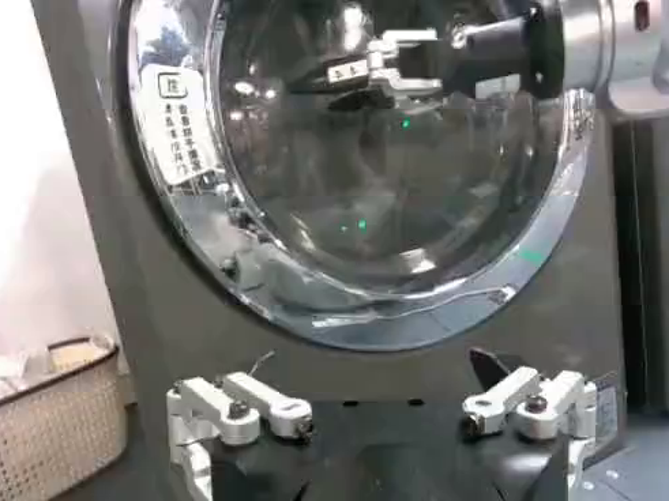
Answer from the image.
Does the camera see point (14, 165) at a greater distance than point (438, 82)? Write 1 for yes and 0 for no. 1
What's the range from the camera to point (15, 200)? Around 40.1 inches.
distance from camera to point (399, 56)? 11.9 inches.
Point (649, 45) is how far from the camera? The depth is 10.7 inches.
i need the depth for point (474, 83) It's 12.4 inches away.
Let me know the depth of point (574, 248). That's 24.8 inches.
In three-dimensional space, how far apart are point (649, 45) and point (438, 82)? Straight line: 5.2 inches.
